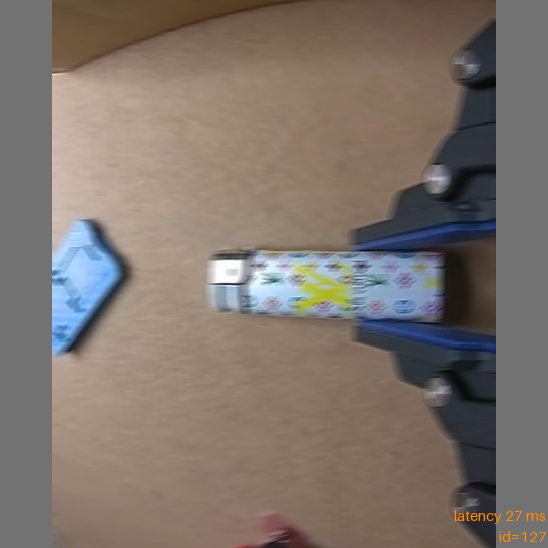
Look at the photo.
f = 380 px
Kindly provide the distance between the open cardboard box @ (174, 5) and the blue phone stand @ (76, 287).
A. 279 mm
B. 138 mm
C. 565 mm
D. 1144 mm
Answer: B
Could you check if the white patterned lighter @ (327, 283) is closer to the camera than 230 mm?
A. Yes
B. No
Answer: A
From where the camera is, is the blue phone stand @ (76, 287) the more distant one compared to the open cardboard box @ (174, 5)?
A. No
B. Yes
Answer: B
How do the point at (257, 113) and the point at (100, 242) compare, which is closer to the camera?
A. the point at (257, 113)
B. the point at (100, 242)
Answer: A
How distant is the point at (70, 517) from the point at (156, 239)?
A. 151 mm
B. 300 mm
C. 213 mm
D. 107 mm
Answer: B
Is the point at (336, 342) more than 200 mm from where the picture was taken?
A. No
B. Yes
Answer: A
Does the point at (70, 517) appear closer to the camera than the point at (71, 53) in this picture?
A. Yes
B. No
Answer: B
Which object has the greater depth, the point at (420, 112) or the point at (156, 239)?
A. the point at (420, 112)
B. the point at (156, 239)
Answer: B
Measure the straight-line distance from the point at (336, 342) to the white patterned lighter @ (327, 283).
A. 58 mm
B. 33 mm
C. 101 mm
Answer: B
